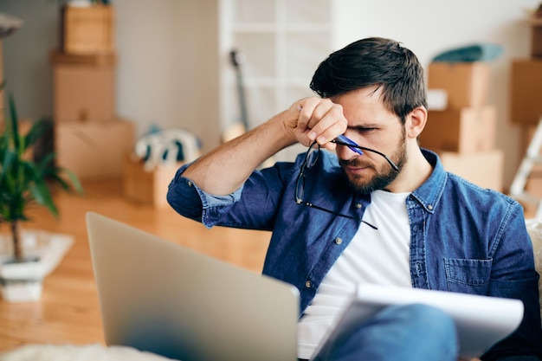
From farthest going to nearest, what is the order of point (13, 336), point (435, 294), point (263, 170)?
point (13, 336), point (263, 170), point (435, 294)

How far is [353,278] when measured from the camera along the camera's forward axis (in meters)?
1.54

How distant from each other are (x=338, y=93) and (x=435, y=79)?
9.82ft

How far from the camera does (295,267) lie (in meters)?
1.58

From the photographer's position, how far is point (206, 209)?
5.26 feet

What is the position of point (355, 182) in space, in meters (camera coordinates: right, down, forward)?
(0.18, 0.00, 1.56)

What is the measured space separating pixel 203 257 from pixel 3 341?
173 cm

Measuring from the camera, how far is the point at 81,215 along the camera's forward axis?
4.33m

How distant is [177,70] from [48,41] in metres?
1.09

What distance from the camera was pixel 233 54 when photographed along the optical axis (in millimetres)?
4699

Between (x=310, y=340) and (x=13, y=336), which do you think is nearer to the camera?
(x=310, y=340)

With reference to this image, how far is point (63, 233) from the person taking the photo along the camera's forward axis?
3.95m

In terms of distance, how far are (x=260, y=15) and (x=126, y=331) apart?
12.0ft

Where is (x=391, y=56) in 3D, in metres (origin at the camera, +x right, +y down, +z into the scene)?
(0.26, -0.26, 1.56)

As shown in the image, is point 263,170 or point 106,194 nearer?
point 263,170

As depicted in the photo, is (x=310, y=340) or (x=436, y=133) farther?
(x=436, y=133)

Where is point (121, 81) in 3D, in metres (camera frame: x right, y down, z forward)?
(-1.16, -0.76, 5.67)

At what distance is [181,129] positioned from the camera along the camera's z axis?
17.5 ft

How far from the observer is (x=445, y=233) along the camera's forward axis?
5.02 feet

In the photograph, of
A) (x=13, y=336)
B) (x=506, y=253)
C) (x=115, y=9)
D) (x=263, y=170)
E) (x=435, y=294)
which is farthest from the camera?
(x=115, y=9)

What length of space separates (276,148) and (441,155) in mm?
2741

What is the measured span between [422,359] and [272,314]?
0.69 ft

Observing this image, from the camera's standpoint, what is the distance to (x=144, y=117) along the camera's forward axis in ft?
18.6
